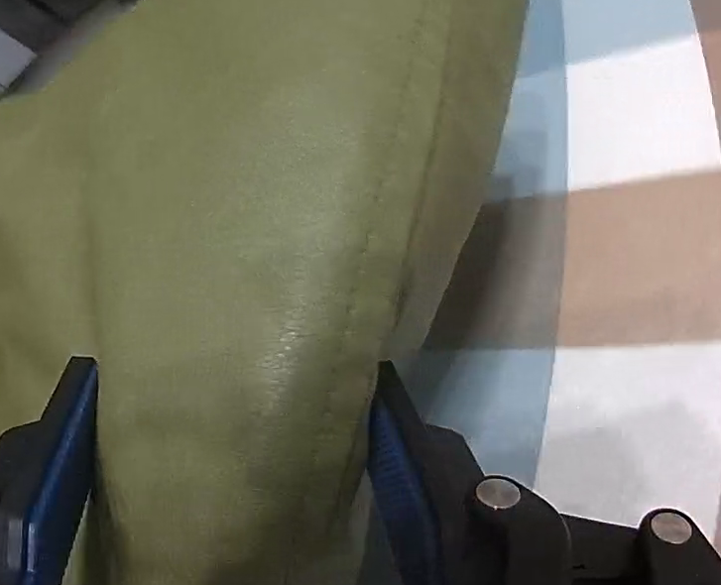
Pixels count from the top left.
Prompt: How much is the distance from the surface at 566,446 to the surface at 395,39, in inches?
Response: That's roughly 5 in.

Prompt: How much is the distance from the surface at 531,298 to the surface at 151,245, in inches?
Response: That's roughly 6 in.

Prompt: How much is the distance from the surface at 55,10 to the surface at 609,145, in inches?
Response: That's roughly 113 in.

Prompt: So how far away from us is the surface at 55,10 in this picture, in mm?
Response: Roughly 2362 mm.

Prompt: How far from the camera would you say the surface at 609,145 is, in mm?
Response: It's about 218 mm away.

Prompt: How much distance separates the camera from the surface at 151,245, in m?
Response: 0.12 m from the camera.

